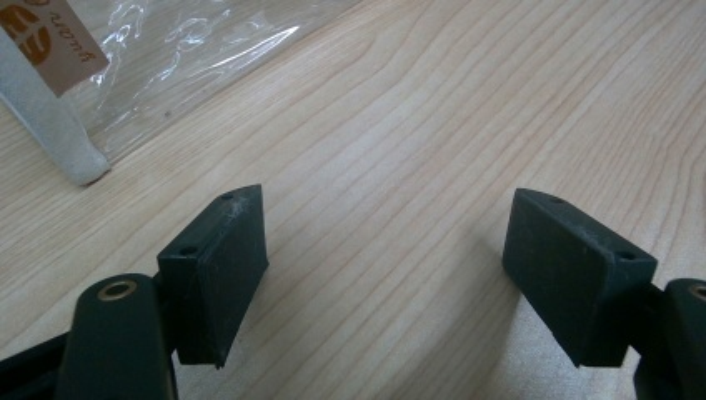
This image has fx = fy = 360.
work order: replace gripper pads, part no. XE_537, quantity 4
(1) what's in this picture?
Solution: two dark gripper fingers are held open over a pale wood-look surface, with some clear plastic and a grey rounded-end object at the upper left.
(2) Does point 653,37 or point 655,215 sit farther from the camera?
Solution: point 653,37
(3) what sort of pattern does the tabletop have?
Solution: light wood grain lines
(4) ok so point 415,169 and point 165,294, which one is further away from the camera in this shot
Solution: point 415,169
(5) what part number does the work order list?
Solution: the part number listed is XE_537.
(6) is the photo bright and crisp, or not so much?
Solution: it's a bit dim and slightly soft, but everything is still easy to make out.
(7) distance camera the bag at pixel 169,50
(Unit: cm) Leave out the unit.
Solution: 14.3
